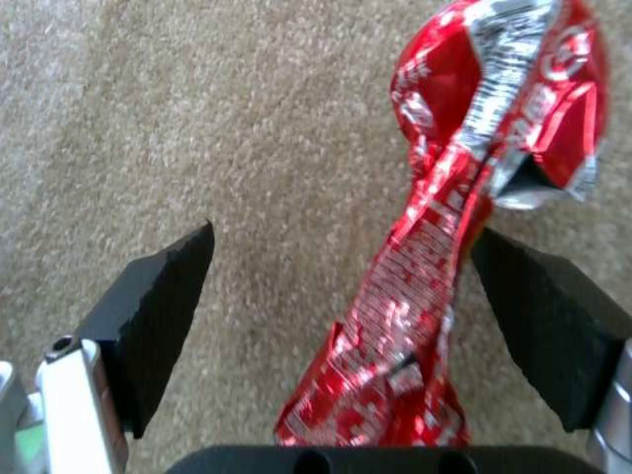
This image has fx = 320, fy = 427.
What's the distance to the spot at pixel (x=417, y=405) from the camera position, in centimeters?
9.2

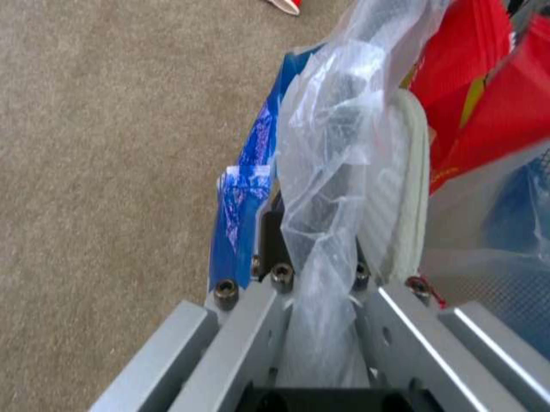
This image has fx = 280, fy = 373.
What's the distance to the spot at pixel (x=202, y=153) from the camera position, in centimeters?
40.6

